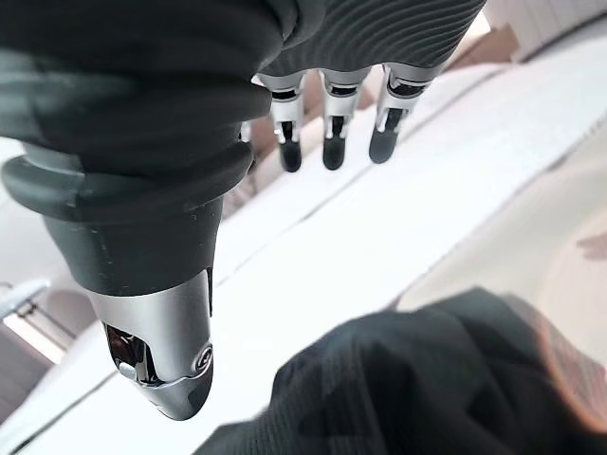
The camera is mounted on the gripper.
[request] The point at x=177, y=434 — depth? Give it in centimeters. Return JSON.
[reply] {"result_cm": 36.8}
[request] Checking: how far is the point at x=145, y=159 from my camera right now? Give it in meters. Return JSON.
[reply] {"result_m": 0.053}
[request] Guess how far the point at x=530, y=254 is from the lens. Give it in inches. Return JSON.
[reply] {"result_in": 10.2}
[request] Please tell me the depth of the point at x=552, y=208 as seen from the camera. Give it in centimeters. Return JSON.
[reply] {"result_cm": 28.7}
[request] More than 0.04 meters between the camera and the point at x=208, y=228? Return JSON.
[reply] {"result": true}
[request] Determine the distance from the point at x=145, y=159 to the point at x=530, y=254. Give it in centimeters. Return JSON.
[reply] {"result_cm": 31.2}
